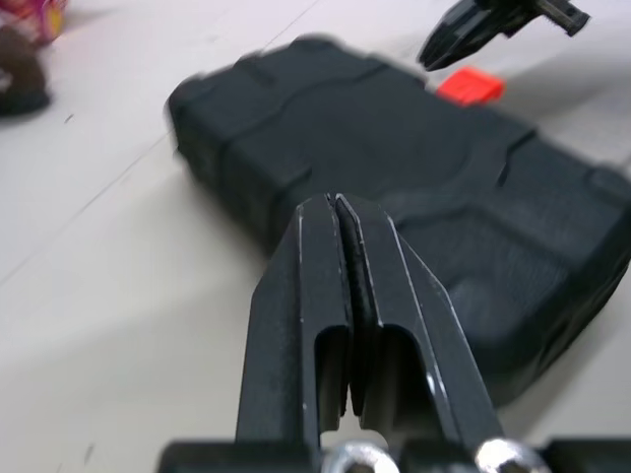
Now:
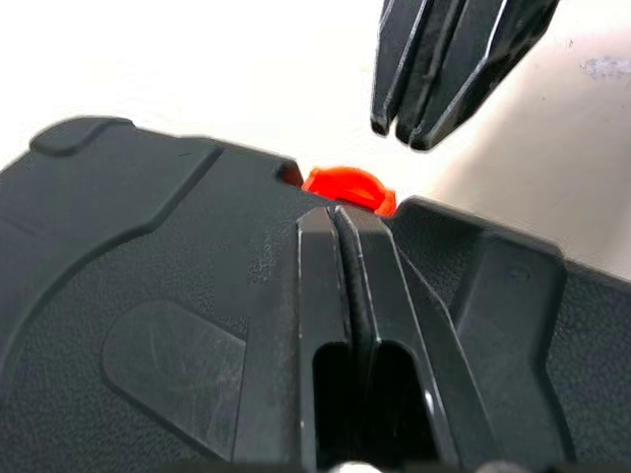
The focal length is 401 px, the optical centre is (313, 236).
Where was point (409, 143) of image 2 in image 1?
moved
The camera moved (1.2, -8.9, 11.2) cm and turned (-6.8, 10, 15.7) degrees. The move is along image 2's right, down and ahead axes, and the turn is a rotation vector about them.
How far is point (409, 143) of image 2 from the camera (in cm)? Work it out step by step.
Match in image 1: it moved, so can't triangulate
Depth: about 9.8 cm
